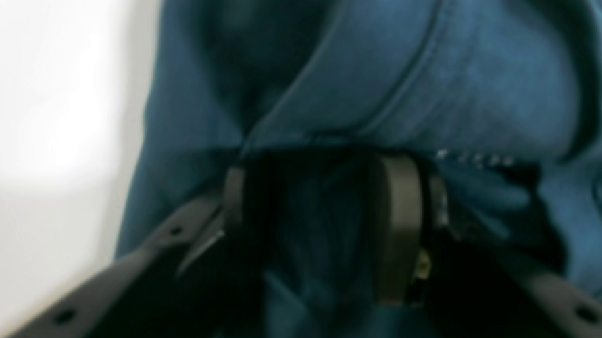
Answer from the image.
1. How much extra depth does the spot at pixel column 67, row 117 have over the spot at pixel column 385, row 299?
2.2 centimetres
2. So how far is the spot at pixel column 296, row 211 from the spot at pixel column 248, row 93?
3.5 centimetres
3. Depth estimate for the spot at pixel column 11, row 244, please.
10.8 centimetres
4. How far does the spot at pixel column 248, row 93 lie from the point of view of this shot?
10.4 centimetres
